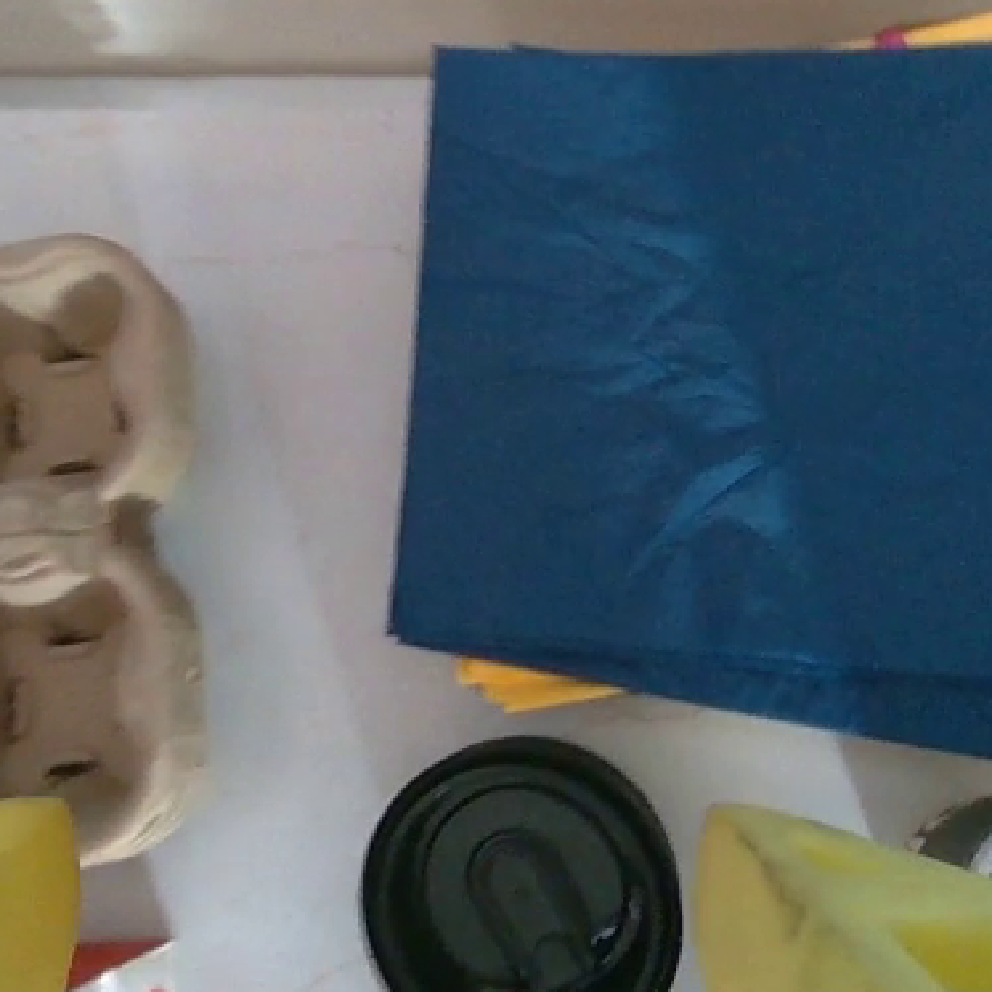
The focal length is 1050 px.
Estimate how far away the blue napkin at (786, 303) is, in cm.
32.8
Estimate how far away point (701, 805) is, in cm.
34.6
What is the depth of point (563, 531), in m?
0.308
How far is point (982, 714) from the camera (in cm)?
28.0
